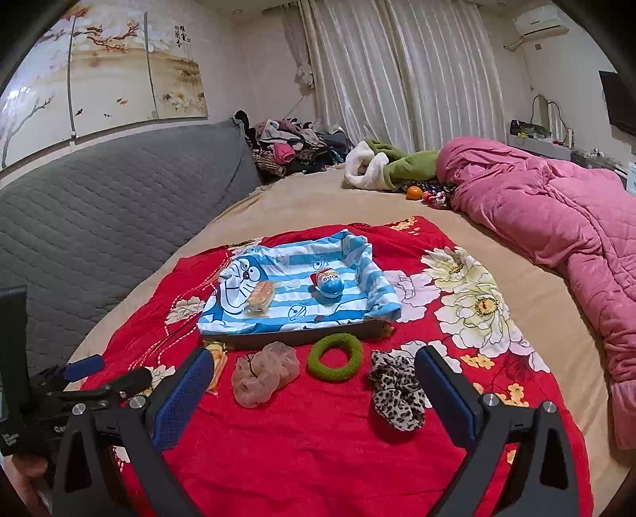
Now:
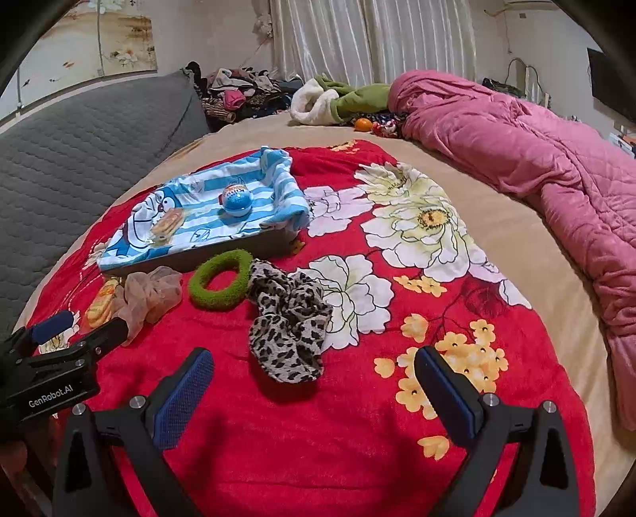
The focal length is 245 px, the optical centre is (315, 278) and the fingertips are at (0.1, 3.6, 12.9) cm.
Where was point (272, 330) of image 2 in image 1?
[395, 399]
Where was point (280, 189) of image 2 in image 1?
[370, 279]
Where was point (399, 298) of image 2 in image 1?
[465, 373]
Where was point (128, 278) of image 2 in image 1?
[259, 355]
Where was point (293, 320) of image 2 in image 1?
[405, 392]
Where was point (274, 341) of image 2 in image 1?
[397, 406]
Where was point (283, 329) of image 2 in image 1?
[400, 398]
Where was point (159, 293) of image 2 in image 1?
[286, 368]
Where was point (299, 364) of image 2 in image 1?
[413, 419]
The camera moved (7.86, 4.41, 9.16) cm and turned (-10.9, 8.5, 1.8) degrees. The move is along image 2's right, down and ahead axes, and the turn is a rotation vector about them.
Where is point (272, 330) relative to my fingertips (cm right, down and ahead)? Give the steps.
In image 1: (395, 399)
Lens distortion: too large to triangulate
Estimated depth ≈ 15.5 cm
Right of the camera = (x − centre x) × depth ÷ focal length = (272 − 315) × 15.5 ÷ 245 = -2.7 cm
Down from the camera = (y − centre y) × depth ÷ focal length = (330 − 278) × 15.5 ÷ 245 = 3.3 cm
From the fingertips = (right, down, depth) − fingertips = (-2.7, 3.3, 15.5) − (0.1, 3.6, 12.9) = (-2.8, -0.3, 2.6) cm
Would the fingertips close on that exact spot? no
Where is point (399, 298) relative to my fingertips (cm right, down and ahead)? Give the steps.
In image 1: (465, 373)
Lens distortion: too large to triangulate
Estimated depth ≈ 19.2 cm
Right of the camera ≈ 6.9 cm
Down from the camera ≈ 1.7 cm
From the fingertips = (right, down, depth) − fingertips = (6.9, 1.7, 19.2) − (0.1, 3.6, 12.9) = (6.8, -1.9, 6.3) cm
Would the fingertips close on that exact spot? no
